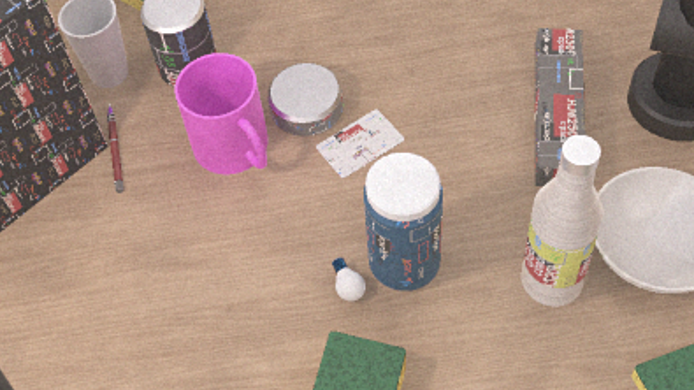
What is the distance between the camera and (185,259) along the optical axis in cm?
109.4

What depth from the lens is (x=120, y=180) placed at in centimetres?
114.1

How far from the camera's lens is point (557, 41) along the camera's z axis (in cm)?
117.2

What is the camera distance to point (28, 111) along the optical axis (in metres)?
1.037

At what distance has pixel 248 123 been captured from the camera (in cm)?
106.7
